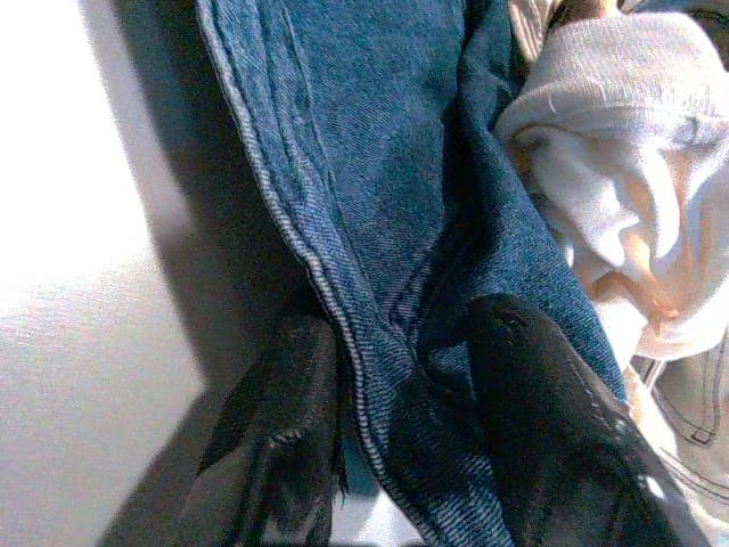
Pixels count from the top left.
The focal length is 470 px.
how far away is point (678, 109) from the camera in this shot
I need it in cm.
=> 11.5 centimetres
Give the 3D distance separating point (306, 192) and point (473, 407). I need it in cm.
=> 5.6 centimetres
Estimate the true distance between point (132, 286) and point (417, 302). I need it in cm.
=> 6.2 centimetres
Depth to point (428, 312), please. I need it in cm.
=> 11.3 centimetres
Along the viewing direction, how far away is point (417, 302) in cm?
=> 11.4 centimetres
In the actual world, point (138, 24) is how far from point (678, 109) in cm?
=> 12.5 centimetres
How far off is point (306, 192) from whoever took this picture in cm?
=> 8.7 centimetres
